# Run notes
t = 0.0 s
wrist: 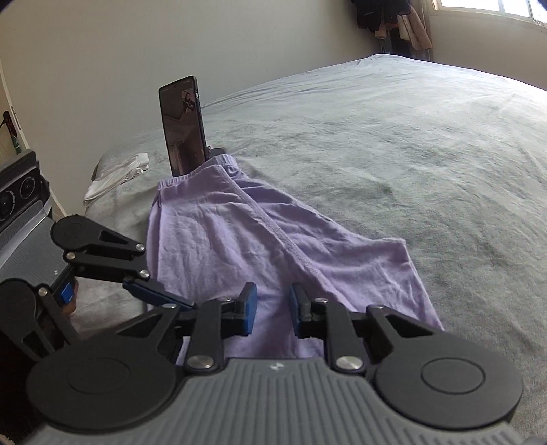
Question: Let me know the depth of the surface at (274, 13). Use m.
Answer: 1.4 meters

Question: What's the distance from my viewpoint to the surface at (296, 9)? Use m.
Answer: 1.5 meters

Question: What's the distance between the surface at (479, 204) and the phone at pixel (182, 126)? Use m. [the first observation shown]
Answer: 0.4 meters

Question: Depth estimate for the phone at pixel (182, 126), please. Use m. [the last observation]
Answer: 0.4 meters

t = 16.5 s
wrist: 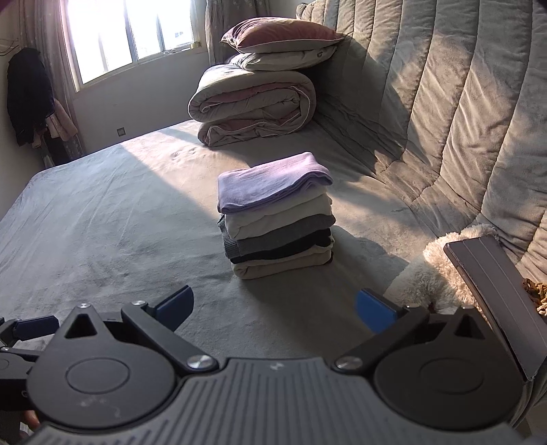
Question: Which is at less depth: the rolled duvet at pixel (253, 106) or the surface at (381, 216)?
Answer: the surface at (381, 216)

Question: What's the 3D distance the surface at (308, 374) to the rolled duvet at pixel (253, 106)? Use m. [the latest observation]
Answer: 1.0 meters

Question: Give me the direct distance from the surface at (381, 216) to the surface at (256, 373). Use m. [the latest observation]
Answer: 0.5 meters

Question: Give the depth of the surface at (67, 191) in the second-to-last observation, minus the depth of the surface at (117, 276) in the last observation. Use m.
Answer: 0.7 meters

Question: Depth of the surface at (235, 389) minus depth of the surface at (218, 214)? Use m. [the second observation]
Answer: -0.6 meters

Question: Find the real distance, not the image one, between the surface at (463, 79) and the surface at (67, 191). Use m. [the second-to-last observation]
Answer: 2.1 meters

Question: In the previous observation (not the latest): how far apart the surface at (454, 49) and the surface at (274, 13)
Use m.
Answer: 1.6 meters

